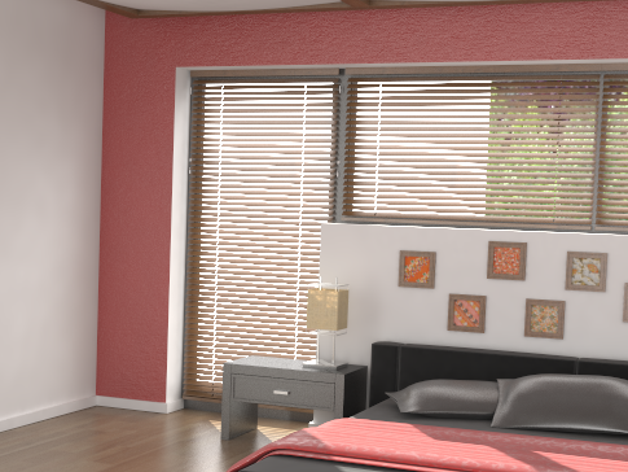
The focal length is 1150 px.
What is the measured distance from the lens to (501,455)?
4422 mm

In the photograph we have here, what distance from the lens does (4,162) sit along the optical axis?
20.2 ft

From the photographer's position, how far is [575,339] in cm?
603

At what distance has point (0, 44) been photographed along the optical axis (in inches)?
240

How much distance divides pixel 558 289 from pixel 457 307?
54 centimetres

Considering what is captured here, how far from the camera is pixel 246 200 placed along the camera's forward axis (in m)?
6.95

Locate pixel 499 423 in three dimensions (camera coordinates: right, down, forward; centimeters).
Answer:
(85, 86, 529)

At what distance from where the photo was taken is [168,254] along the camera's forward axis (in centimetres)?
696

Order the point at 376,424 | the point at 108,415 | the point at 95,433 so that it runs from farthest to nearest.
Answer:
the point at 108,415
the point at 95,433
the point at 376,424

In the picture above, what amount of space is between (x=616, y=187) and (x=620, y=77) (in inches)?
22.8

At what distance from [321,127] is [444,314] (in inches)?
53.7

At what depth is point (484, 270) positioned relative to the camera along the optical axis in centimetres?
619

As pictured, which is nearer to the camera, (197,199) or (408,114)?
(408,114)

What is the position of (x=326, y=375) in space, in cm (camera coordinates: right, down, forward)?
(7, 73, 603)

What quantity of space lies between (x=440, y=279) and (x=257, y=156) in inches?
56.2

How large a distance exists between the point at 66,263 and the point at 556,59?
301cm

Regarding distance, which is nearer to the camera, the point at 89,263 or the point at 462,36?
the point at 462,36

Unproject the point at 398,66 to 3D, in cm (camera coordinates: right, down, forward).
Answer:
(47, -96, 661)

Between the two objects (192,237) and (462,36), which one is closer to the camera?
(462,36)

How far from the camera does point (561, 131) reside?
248 inches

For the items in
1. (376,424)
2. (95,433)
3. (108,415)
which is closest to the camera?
(376,424)

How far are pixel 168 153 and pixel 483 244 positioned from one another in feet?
6.59

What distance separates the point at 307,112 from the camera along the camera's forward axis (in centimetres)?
681
